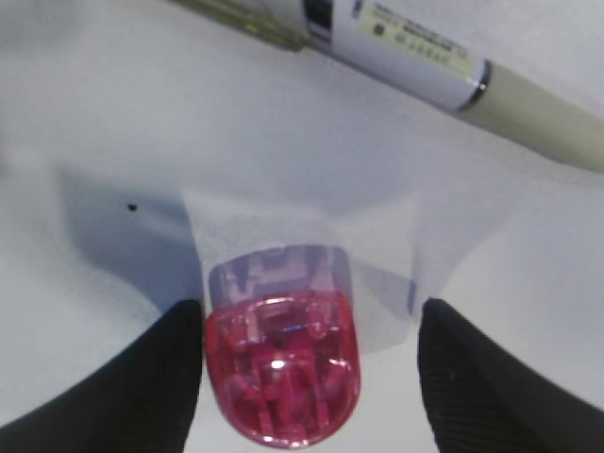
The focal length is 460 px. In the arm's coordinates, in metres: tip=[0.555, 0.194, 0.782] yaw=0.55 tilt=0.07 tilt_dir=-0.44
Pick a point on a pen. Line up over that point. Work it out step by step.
Pen: pixel (415, 52)
Spot straight below the gripper: (311, 333)
Gap right in the picture ~ 0.018 m
Gap up in the picture ~ 0.070 m
Picture right, in the arm's axes = (cos(yaw), sin(yaw)) = (cos(0.55), sin(0.55)) = (0.853, 0.523)
Picture up, in the arm's axes = (-sin(yaw), cos(yaw)) = (-0.523, 0.853)
Move = gap right * picture right + gap up * picture up = 0.018 * (0.853, 0.523) + 0.070 * (-0.523, 0.853) = (-0.021, 0.069) m
Goal = tip + move = (0.555, 0.194) + (-0.021, 0.069) = (0.534, 0.263) m
Distance to move = sqrt((-0.021)**2 + 0.069**2) = 0.072 m
Lined up already (within 0.02 m)? 0.072 >= 0.02, so no
